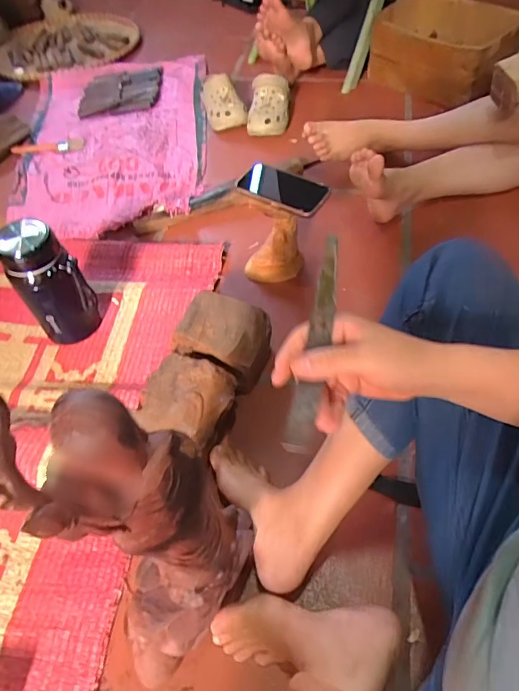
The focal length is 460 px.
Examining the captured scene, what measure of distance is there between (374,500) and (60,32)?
1732mm

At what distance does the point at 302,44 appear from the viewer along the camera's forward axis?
1141mm

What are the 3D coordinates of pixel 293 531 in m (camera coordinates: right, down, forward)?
(0.038, 0.210, 0.521)

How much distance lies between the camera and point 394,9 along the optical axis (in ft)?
3.81

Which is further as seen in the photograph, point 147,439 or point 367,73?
point 367,73

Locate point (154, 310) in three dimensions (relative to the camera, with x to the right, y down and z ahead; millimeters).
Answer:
(-193, -64, 849)

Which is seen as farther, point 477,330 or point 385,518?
point 385,518

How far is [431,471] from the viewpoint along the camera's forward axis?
1.599 feet

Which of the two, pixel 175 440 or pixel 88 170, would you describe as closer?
pixel 175 440

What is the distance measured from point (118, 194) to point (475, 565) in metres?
0.96

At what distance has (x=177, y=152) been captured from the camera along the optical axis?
111.0cm

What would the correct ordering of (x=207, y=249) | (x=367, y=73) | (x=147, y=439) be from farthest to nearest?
(x=367, y=73) > (x=207, y=249) > (x=147, y=439)

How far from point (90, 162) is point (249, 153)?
15.15 inches

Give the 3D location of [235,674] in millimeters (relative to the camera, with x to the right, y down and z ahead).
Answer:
(-27, 374, 525)

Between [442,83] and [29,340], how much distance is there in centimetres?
109.1

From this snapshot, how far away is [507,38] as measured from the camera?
1.06 metres

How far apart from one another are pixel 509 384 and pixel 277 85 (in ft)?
3.32

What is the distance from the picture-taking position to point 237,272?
35.26 inches

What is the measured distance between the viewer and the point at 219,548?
441mm

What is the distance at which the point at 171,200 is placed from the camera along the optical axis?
0.96 meters

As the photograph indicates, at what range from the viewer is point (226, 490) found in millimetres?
600

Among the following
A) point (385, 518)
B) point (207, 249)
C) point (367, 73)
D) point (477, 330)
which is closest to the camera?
point (477, 330)

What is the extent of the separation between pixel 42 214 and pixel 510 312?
93.8 centimetres
